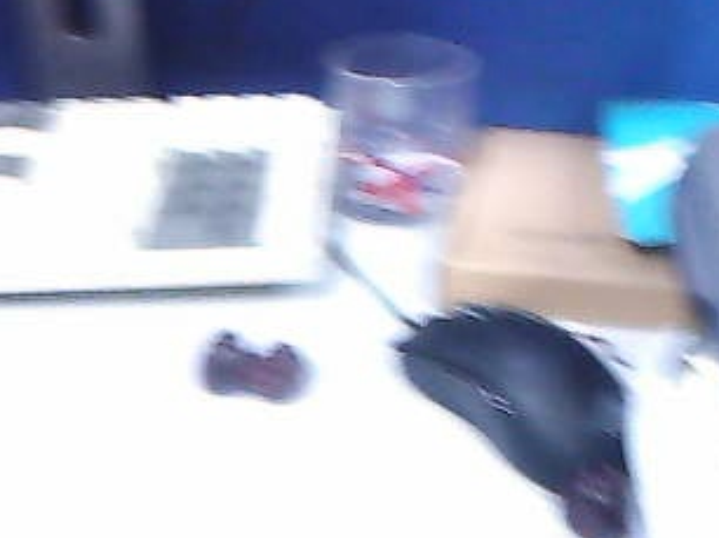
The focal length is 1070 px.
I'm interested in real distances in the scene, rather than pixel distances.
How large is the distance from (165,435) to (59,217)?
14.6 centimetres

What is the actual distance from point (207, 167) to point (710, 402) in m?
0.306

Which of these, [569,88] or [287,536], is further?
[569,88]

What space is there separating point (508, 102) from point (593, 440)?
0.295 meters

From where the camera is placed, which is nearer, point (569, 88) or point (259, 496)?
point (259, 496)

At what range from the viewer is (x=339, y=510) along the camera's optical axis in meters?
0.415

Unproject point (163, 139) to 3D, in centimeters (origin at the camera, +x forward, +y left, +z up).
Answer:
(59.2, 10.6, 7.1)

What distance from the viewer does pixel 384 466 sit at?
1.435ft

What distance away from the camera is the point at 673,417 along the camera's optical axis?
38.1 centimetres

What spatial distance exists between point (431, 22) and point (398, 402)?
260 millimetres

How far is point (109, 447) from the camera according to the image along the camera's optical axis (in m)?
0.454

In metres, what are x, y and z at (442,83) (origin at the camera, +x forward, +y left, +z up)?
(0.572, -0.045, 0.101)

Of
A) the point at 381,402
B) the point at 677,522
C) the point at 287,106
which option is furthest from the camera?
the point at 287,106

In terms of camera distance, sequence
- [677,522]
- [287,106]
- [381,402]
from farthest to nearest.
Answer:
1. [287,106]
2. [381,402]
3. [677,522]

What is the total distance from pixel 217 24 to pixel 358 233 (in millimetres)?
159

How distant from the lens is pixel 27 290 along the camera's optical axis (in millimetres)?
529

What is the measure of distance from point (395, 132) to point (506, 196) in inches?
2.80

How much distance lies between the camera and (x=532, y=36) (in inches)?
24.54

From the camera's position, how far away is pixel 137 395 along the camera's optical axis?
0.484 m

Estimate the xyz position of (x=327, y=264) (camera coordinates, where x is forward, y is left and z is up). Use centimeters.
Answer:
(58.1, 1.7, 0.3)

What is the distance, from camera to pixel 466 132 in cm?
60.8

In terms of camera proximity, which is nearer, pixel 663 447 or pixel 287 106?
pixel 663 447

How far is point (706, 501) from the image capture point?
353 mm
